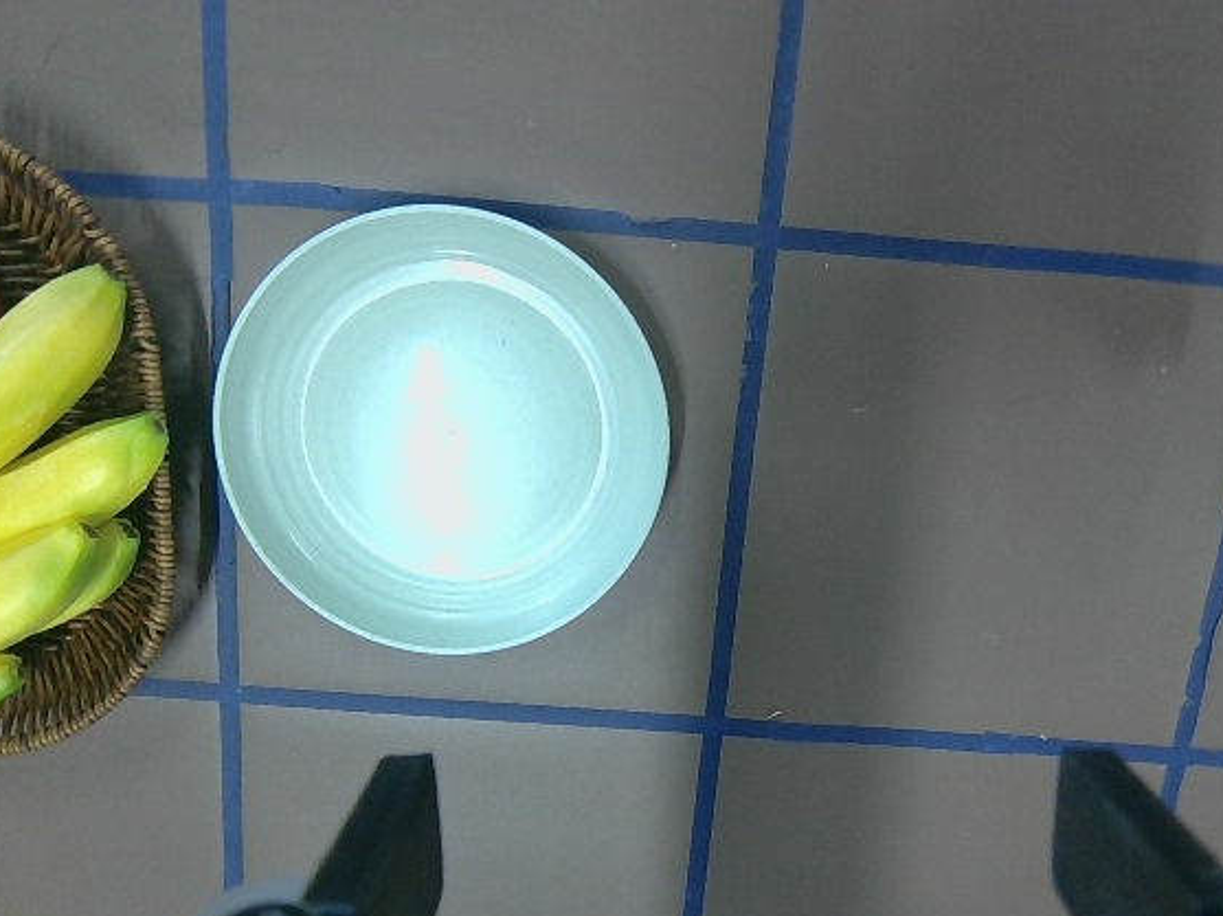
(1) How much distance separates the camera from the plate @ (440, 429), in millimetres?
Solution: ~464 mm.
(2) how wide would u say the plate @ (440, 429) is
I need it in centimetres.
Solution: ~19.7 cm.
